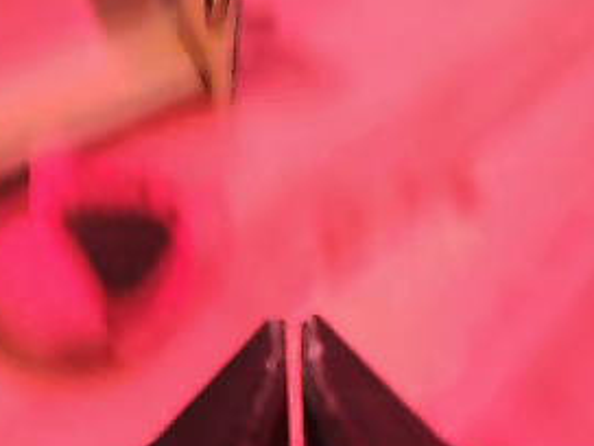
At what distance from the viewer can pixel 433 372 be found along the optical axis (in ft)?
0.91

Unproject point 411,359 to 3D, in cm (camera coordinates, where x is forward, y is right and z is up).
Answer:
(27.9, 3.2, -3.7)

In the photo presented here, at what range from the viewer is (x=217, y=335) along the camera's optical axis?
27.7 centimetres

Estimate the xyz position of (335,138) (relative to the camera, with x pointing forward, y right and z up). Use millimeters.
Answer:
(327, 13, 28)

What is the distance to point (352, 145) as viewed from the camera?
1.071 feet

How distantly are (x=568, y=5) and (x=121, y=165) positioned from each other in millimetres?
189

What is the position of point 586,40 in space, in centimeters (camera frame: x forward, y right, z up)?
(37.1, 10.9, 6.9)

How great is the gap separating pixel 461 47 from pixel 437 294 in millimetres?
111

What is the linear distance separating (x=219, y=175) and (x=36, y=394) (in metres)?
0.09

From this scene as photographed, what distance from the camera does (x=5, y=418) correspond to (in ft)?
0.84

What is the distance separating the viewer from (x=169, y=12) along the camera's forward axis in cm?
32.1

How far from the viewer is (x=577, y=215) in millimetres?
317

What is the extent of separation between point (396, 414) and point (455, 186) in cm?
22.4

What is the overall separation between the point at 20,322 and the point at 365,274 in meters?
0.10

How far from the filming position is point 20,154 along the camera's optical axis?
295 mm

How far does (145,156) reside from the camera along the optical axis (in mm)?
314

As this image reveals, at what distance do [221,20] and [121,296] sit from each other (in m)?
0.10

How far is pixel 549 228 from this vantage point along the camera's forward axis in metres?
0.31
